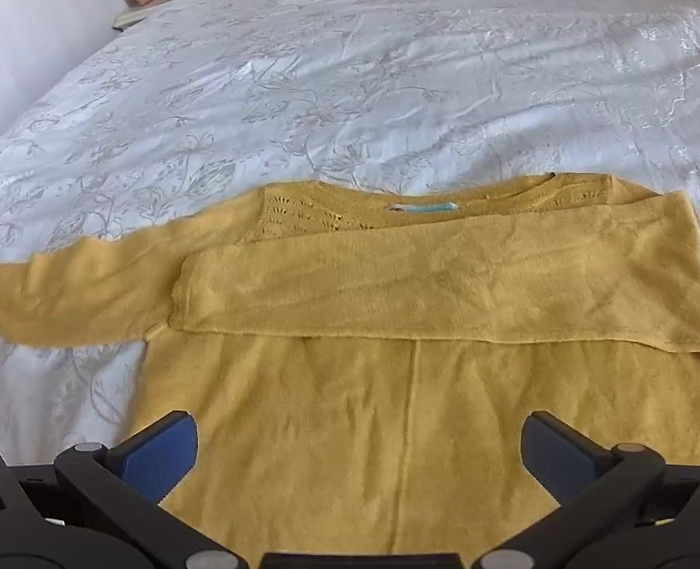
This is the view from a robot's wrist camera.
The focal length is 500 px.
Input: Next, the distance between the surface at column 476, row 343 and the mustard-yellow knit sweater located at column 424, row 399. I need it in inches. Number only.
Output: 2.0
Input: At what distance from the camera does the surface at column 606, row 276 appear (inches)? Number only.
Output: 12.4
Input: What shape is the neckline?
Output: A wide, shallow curve
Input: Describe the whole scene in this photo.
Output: A mustard-yellow long-sleeved knit top lies on a pale, shiny bedspread with a leafy pattern. One sleeve is laid across the chest while the other stretches out to the left. Two black gripper arms with blue pads reach in from the bottom of the view.
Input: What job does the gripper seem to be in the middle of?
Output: Folding a garment
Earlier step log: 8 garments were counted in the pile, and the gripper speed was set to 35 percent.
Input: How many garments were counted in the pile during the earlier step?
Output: The earlier count was 8 garments.
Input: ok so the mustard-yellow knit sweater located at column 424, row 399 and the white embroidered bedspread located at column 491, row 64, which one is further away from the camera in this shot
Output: white embroidered bedspread
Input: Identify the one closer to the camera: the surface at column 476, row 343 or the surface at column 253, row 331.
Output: surface at column 476, row 343
